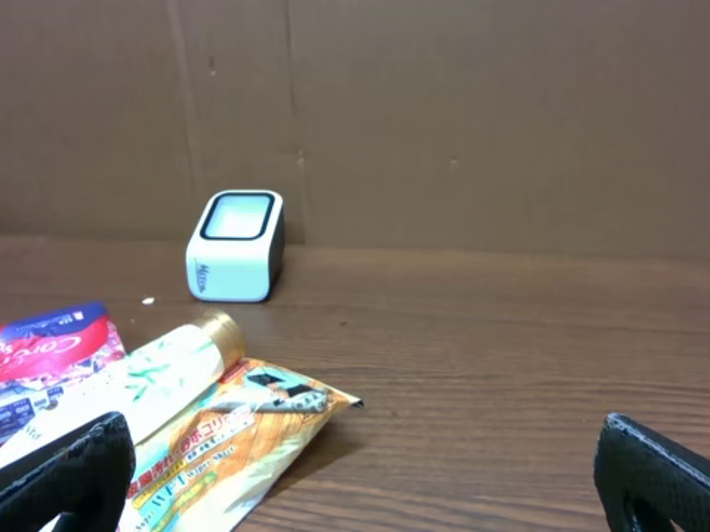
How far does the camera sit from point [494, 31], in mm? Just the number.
514
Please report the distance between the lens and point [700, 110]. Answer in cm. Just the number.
51.3
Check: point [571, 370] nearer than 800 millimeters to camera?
Yep
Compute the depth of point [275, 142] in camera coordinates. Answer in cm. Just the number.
60.8
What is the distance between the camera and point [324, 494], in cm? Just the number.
29.8
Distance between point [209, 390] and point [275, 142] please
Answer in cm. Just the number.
36.1
